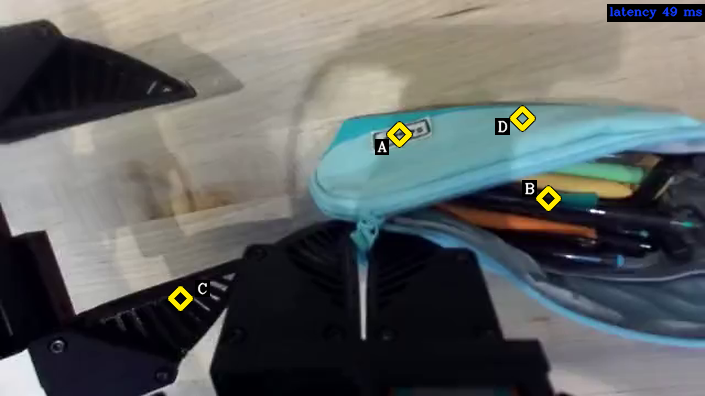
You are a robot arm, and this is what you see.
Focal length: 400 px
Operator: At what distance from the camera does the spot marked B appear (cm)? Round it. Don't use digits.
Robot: Twenty-three centimetres.
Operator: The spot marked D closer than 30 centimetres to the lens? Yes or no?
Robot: Yes.
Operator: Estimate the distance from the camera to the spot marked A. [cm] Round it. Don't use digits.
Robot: Twenty-three centimetres.
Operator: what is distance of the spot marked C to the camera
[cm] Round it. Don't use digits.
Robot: Twenty-one centimetres.
